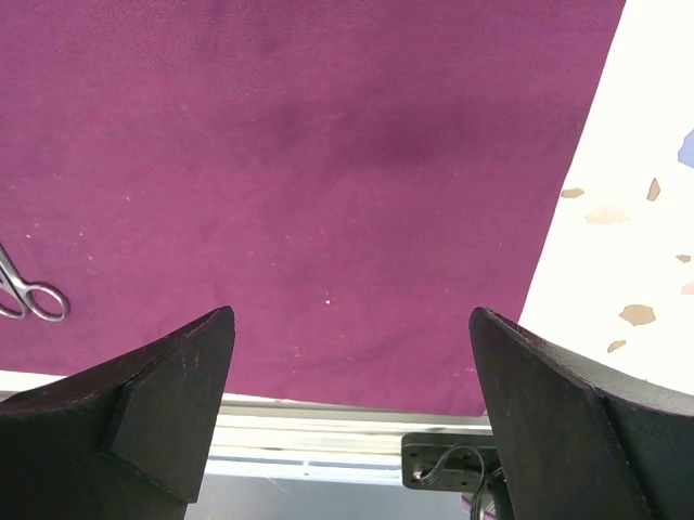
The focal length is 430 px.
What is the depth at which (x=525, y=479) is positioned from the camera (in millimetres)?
102

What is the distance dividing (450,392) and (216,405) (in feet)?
0.627

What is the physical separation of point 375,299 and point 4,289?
0.779ft

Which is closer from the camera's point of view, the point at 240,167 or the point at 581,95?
the point at 581,95

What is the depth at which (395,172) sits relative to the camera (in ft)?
0.642

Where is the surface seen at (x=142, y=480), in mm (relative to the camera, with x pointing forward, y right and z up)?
(86, -44, -44)

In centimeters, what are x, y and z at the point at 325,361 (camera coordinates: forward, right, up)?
(27.7, -1.9, -6.1)

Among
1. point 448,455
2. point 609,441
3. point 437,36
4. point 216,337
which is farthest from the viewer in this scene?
point 448,455

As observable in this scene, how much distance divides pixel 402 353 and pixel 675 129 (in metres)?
0.177

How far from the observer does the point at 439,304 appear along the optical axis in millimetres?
239

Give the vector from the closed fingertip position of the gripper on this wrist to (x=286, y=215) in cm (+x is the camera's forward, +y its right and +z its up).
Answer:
(6.6, -3.3, 4.4)

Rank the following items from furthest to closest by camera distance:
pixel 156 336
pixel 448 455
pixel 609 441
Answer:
1. pixel 448 455
2. pixel 156 336
3. pixel 609 441

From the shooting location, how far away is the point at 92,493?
0.071m

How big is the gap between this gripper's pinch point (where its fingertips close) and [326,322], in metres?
0.109

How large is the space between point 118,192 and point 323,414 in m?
0.207

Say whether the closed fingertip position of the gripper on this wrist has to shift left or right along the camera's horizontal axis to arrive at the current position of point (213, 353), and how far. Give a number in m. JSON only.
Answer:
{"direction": "left", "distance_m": 0.041}

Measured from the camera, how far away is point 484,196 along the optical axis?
19.8 centimetres

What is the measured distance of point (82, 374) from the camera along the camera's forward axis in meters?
0.089

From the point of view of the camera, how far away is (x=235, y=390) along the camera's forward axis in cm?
30.6

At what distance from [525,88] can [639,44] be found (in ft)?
0.137

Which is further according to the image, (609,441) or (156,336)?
(156,336)

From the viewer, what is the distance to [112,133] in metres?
0.200

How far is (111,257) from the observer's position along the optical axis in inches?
9.61

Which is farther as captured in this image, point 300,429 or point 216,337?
point 300,429

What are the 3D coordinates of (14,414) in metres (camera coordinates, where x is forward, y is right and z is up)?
(0.055, -0.045, -0.019)

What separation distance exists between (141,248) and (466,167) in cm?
18.0

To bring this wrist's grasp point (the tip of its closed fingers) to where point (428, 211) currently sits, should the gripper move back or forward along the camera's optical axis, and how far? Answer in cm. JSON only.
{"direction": "forward", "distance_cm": 5.7}
